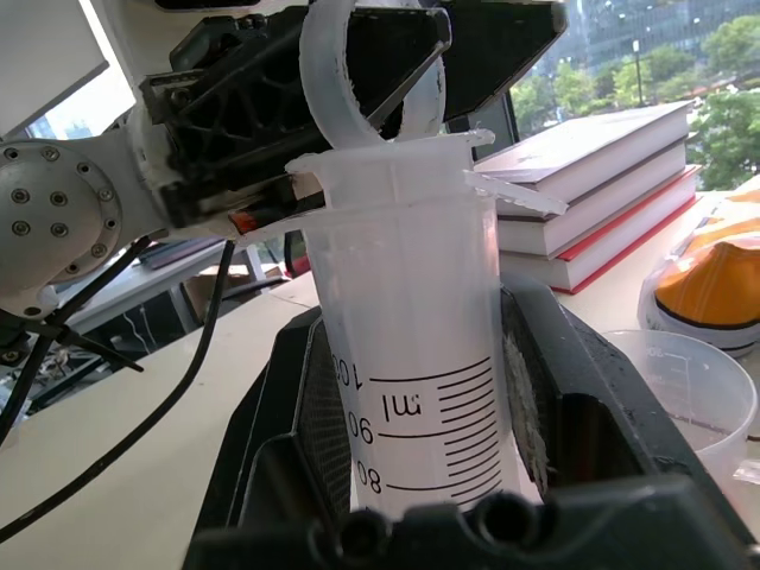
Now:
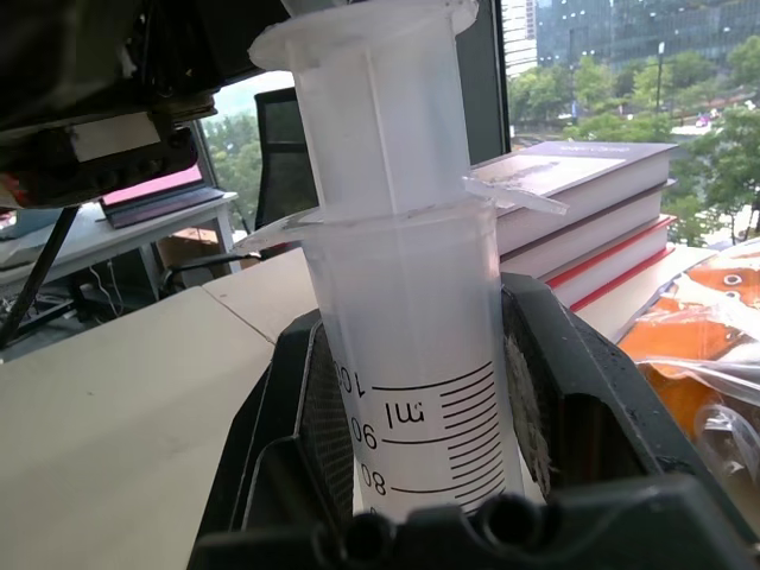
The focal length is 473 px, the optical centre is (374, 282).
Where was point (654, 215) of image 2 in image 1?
[680, 166]
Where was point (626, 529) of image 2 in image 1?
on the gripper
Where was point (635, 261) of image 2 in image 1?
[666, 212]
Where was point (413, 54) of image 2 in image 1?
out of view
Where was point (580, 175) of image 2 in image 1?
[610, 137]
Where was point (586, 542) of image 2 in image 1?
on the gripper
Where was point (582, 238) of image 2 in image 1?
[619, 192]
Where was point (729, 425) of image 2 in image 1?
out of view
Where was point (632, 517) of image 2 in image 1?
on the gripper
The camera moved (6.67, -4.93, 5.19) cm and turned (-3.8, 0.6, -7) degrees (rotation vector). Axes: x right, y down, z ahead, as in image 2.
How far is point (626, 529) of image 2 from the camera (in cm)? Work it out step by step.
Same point in image 1: it moves with the camera, so can't triangulate
Depth by eye ≈ 5.1 cm
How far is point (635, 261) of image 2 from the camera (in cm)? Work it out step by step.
Same point in image 1: (666, 212)
Lens distortion: small
Corrected for the turn = (666, 212) rotated by (3.8, -0.6, 7) degrees = (670, 216)
Disparity in y = 216 - 261 = -45 px
Pixels from centre = 216 - 282 = -66 px
Depth = (focal length * move down - pixels from centre * move ahead) / disparity = (473 * (-4.93) - (-66) * 5.19) / (-45) = (-2331.89 - (-342.54)) / (-45) = -1989.35 / (-45) = 44.2 cm
